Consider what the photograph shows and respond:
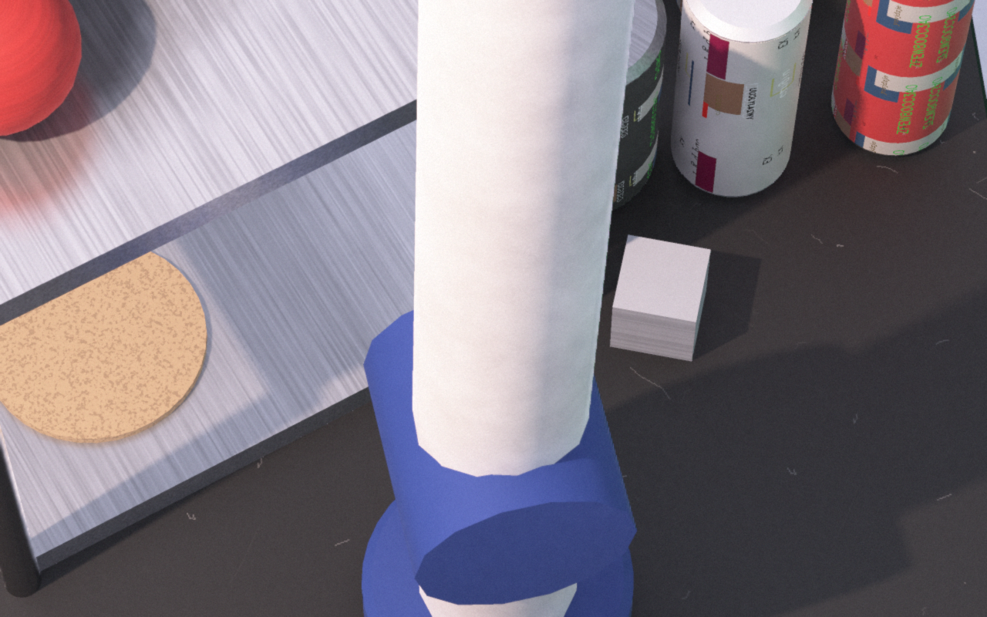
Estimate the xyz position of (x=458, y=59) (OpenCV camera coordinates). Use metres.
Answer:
(-0.010, -0.074, 1.058)

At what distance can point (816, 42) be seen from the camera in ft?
5.27

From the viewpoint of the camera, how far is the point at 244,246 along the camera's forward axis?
1.54 metres

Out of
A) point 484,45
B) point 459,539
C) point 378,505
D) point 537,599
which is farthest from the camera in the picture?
point 378,505

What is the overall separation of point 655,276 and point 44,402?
0.863 ft

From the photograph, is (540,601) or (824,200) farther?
(824,200)

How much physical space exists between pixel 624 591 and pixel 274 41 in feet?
0.90

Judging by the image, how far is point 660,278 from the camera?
4.948ft

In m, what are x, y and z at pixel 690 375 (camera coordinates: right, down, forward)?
(0.084, 0.029, 1.527)

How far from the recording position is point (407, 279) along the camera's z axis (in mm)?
1532

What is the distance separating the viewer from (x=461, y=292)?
3.869 ft

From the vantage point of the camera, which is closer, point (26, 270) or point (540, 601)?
point (26, 270)

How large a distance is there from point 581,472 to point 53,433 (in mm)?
292

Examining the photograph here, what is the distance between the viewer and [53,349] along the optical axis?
59.49 inches

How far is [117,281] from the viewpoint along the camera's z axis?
5.008 ft

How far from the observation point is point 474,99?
107.2 cm

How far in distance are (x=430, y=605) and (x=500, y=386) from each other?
222 millimetres
